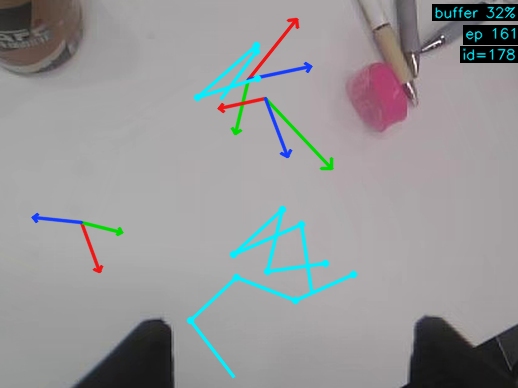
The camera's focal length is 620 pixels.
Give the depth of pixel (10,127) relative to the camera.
35.7 cm

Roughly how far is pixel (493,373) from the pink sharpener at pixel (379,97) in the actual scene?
28.1 cm

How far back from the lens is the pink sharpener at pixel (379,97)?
36.0 cm

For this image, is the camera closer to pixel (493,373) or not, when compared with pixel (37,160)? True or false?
True

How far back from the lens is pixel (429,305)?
38.5 cm

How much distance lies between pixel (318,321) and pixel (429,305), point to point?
7.3 cm

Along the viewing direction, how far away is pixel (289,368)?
36.7 cm

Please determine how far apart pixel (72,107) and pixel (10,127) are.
3.5 cm

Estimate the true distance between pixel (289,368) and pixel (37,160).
18.9 cm

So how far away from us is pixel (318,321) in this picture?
37.3 cm

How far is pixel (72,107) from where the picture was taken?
36.3 cm

